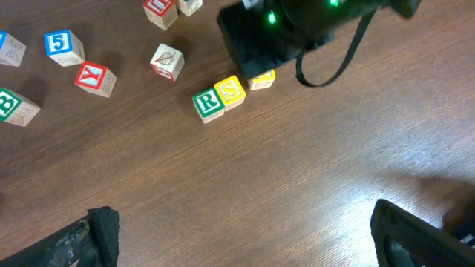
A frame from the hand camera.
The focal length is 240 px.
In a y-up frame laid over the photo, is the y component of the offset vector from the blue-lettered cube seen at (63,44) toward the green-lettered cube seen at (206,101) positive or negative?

Negative

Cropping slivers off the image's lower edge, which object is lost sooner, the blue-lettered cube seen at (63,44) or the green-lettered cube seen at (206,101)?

The green-lettered cube

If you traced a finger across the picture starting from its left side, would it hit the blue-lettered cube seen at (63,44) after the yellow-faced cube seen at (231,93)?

No

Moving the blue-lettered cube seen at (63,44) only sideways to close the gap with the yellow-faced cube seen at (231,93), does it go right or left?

Right

